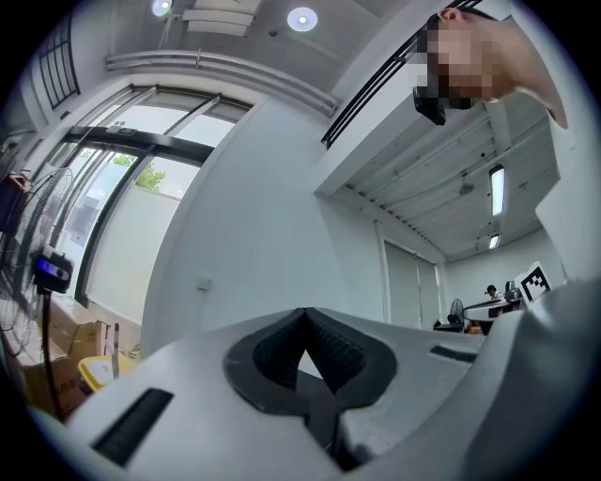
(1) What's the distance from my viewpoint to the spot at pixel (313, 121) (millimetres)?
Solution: 2395 mm
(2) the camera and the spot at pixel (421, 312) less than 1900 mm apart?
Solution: no
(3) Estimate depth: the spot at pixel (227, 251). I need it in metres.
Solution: 0.984 m
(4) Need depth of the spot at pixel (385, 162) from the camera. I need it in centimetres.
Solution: 139.8 cm
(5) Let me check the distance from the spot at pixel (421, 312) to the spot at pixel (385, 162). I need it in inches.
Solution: 127.8 in
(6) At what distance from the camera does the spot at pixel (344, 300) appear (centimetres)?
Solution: 132.4 cm
